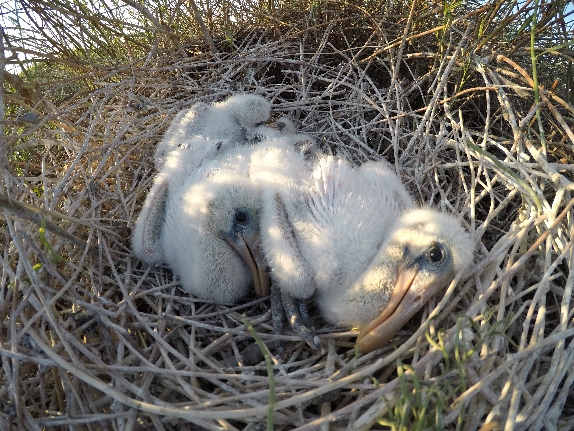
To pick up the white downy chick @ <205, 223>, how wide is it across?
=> About 11.2 centimeters, judging by the image.
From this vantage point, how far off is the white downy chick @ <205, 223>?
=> Close to 29.7 centimeters.
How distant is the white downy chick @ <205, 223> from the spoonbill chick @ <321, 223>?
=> Roughly 7.8 centimeters in a straight line.
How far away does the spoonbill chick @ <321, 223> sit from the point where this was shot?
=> Depth: 28.6 centimeters.
